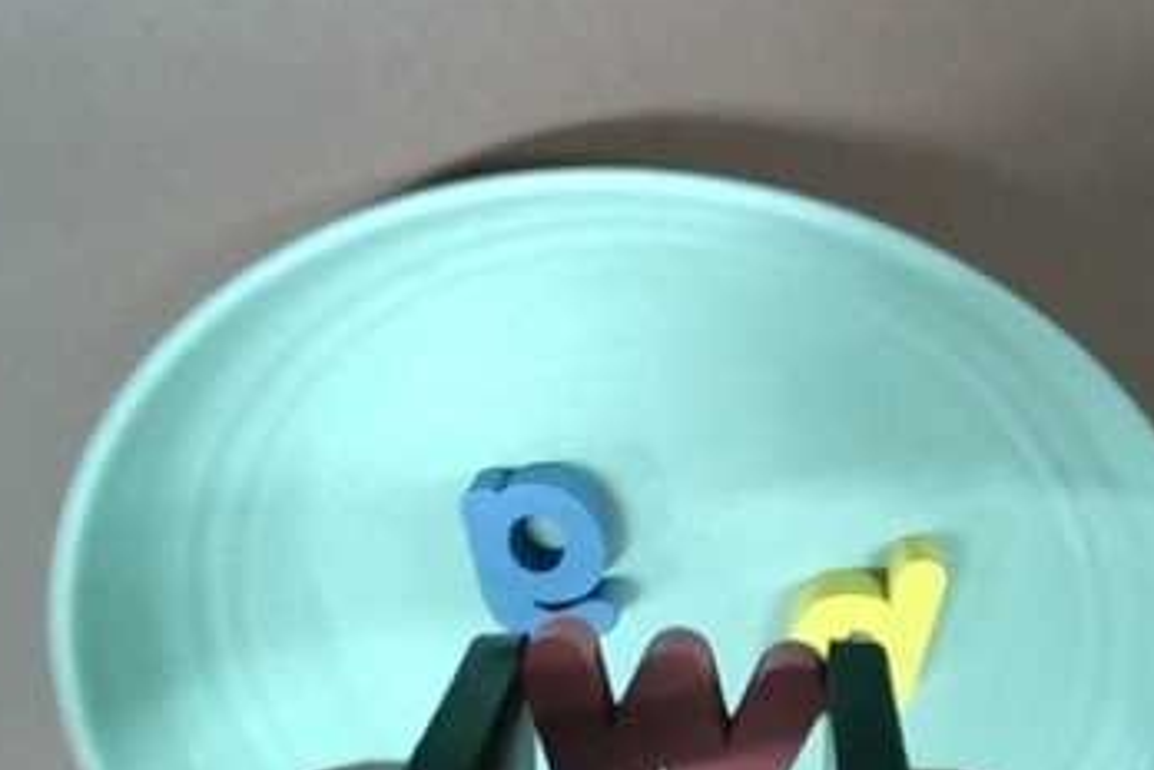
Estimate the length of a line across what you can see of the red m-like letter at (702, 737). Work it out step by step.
True span ≈ 3.2 cm
Edge pixels: (534, 718), (801, 749)
Span in the image = √((801 - 534)² + (749 - 718)²) = 269 px
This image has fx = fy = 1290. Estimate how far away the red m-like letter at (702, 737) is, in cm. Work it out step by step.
Distance from the camera = focal length · true span / span in the image = 1290 · 3.2 / 269 = 15.3 cm
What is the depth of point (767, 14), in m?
0.199
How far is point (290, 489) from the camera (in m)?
0.226
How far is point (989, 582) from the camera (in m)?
0.226
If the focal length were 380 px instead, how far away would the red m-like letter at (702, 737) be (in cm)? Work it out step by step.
Distance from the camera = focal length · true span / span in the image = 380 · 3.2 / 269 = 4.5 cm
